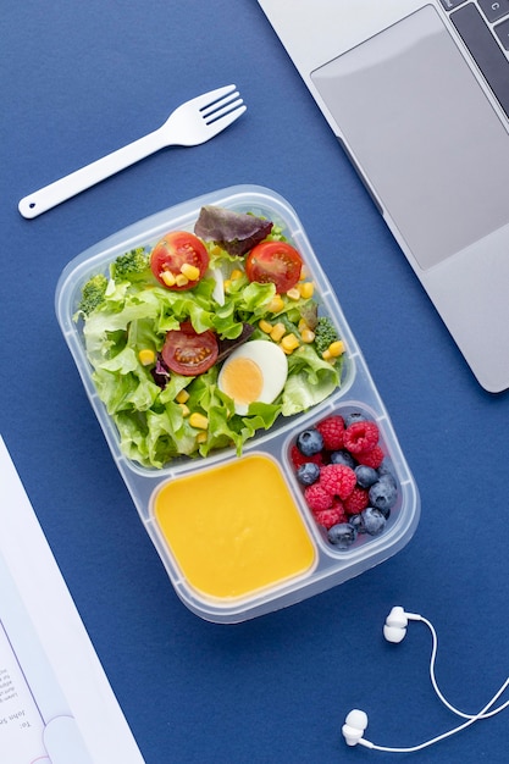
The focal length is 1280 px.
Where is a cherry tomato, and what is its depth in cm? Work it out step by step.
Pixel: (180, 260)
Edge pixels: (169, 288), (191, 233)
Span in the image = √((191 − 169)² + (288 − 233)²) = 59 px
Real span ≈ 3.4 cm
Depth = focal length × real span / span in the image = 1280 × 3.4 / 59 = 73.8 cm
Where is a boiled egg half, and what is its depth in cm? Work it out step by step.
Pixel: (254, 374)
Edge pixels: (230, 397), (280, 348)
Span in the image = √((280 − 230)² + (397 − 348)²) = 70 px
Real span ≈ 4.0 cm
Depth = focal length × real span / span in the image = 1280 × 4.0 / 70 = 73.1 cm
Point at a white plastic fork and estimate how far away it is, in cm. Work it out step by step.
Pixel: (167, 134)
Edge pixels: (21, 212), (241, 98)
Span in the image = √((241 − 21)² + (212 − 98)²) = 248 px
Real span ≈ 14.9 cm
Depth = focal length × real span / span in the image = 1280 × 14.9 / 248 = 76.9 cm
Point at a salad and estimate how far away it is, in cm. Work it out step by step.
Pixel: (206, 337)
Edge pixels: (99, 393), (311, 283)
Span in the image = √((311 − 99)² + (393 − 283)²) = 239 px
Real span ≈ 13.7 cm
Depth = focal length × real span / span in the image = 1280 × 13.7 / 239 = 73.4 cm
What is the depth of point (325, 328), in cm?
74.0
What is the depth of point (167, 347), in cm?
72.9
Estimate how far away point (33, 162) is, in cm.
77.0
